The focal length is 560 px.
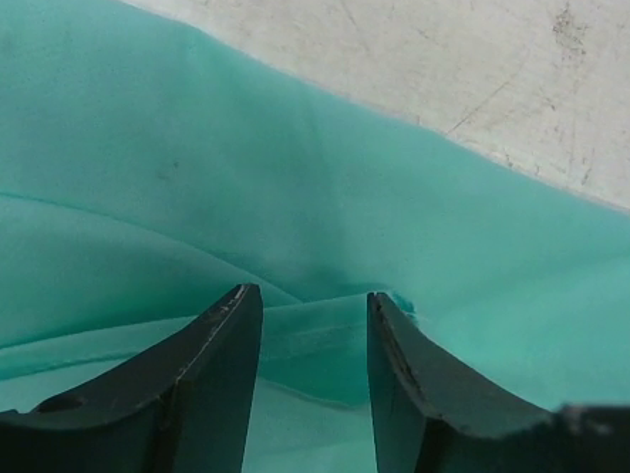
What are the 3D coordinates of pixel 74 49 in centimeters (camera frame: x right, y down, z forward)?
(-6.3, -4.9, 14.7)

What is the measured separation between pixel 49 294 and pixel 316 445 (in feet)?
0.321

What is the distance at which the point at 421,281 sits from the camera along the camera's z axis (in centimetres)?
19.6

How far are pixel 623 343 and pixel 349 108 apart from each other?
0.536 feet

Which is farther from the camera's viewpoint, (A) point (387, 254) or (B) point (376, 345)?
(A) point (387, 254)

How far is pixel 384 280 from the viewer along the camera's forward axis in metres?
0.191

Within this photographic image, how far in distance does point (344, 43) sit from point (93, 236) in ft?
0.312

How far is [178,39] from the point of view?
0.158 metres

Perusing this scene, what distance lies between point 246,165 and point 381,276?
0.197 ft

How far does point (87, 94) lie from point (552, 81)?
158 mm

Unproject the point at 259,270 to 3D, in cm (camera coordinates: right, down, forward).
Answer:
(-1.7, 1.1, 17.4)

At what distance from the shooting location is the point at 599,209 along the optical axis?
0.723ft

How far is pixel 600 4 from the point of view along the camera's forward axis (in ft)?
0.668

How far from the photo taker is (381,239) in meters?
0.187

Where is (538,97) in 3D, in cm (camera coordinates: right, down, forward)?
(8.2, -5.1, 20.2)

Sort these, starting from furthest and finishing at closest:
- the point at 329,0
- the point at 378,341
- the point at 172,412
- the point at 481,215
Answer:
the point at 481,215
the point at 329,0
the point at 378,341
the point at 172,412

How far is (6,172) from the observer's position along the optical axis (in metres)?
0.145

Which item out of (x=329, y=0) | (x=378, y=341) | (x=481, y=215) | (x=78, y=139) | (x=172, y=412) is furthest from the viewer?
(x=481, y=215)

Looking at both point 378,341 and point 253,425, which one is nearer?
point 378,341

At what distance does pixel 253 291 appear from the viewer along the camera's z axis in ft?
0.478

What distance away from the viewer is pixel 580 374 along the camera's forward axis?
0.767 ft

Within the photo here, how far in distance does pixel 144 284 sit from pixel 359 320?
2.73 inches

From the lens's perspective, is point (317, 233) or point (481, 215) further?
point (481, 215)
